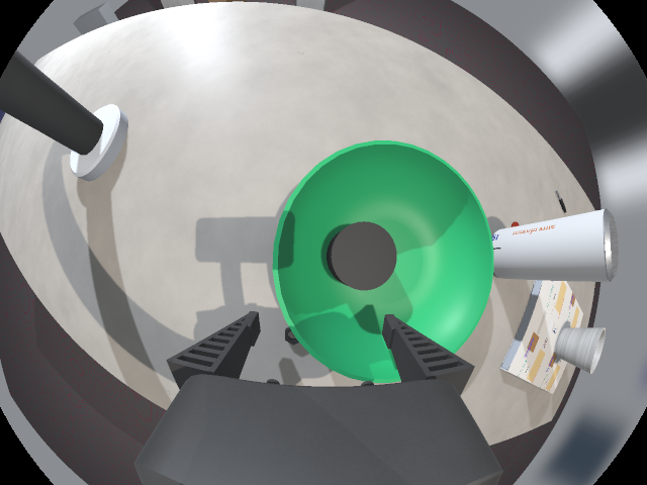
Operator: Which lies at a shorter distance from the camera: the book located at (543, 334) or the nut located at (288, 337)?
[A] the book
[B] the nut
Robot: [B]
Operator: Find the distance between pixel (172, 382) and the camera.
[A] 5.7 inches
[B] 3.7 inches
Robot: [A]
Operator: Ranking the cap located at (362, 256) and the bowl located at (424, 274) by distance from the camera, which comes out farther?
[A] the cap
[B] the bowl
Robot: [B]
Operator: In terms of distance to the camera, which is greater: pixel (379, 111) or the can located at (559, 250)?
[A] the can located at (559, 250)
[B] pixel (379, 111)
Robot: [B]
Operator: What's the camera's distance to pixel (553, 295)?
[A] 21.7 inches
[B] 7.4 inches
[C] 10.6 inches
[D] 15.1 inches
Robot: [B]
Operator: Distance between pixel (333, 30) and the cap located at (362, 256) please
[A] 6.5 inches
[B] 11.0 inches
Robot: [B]
